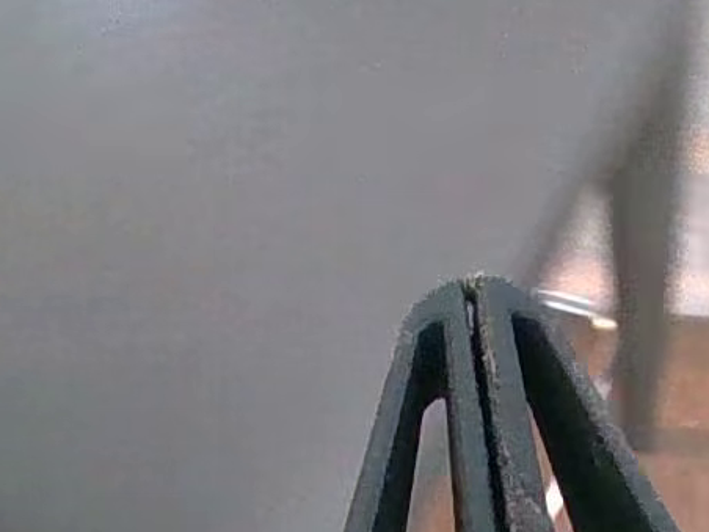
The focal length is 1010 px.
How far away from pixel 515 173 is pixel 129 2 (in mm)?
191

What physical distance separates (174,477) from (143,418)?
0.079 ft

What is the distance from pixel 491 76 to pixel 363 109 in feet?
0.163

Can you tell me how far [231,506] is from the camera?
304 millimetres

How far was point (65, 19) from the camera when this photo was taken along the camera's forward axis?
1.458 feet

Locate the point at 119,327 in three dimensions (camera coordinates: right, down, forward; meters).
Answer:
(-0.079, 0.021, 0.345)

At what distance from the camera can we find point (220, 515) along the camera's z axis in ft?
0.997

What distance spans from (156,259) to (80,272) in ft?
0.090

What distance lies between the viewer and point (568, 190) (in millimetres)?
357

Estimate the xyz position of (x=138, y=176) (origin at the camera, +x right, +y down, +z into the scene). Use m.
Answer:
(-0.080, -0.033, 0.383)

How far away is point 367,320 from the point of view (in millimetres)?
331

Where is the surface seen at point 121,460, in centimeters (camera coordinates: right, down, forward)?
(-7.3, 6.2, 31.8)

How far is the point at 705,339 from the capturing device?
3.045 ft

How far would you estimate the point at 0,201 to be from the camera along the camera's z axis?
38.9cm

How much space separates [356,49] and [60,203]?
0.128 m

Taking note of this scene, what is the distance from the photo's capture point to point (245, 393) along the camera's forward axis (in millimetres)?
323

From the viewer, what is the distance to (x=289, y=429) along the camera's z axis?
314 mm
